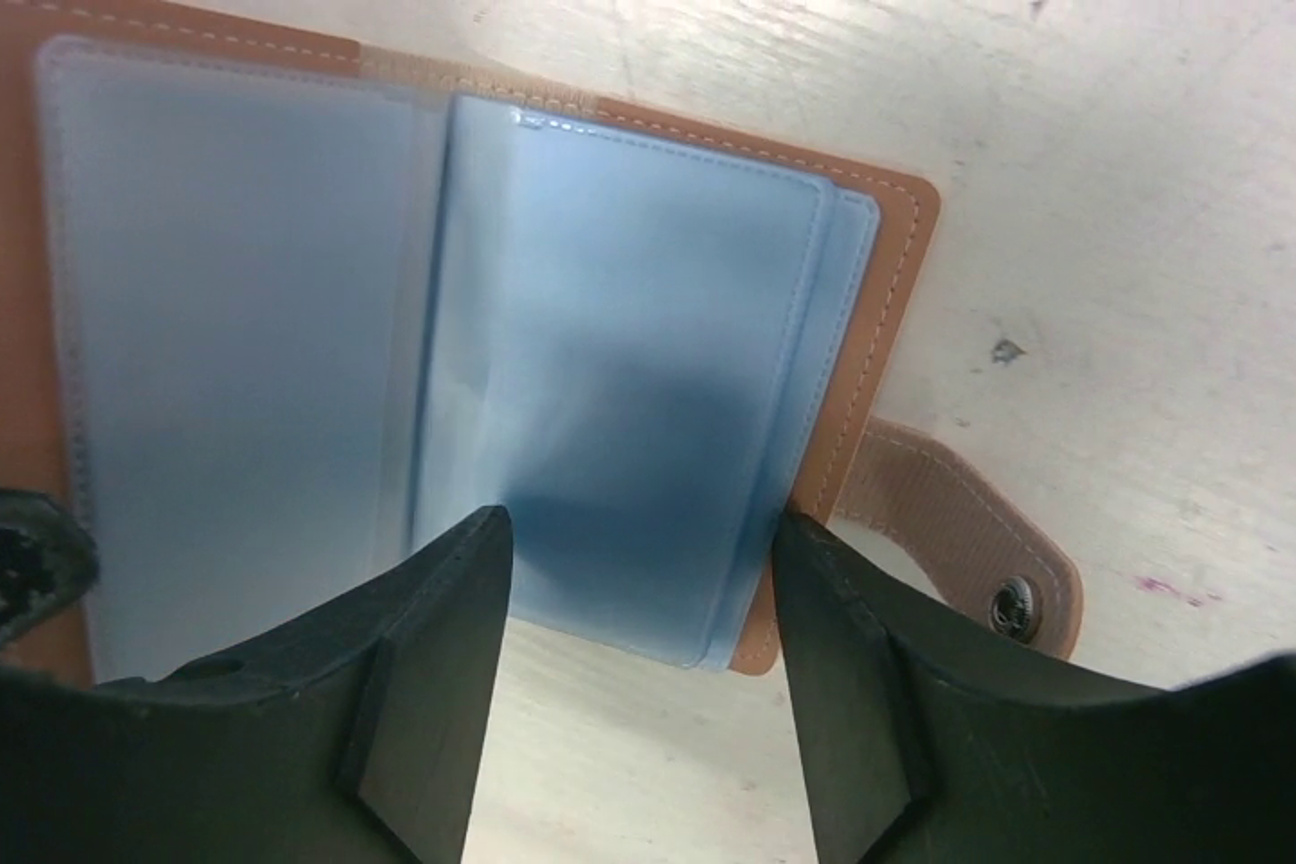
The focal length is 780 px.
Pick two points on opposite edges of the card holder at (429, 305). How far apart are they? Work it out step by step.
True span ≈ 11.7 cm
Edge pixels: (60, 357), (838, 346)
Span in pixels = √((838 - 60)² + (357 - 346)²) = 778 px
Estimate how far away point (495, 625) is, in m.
0.13
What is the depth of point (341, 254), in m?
0.13
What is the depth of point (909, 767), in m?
0.07
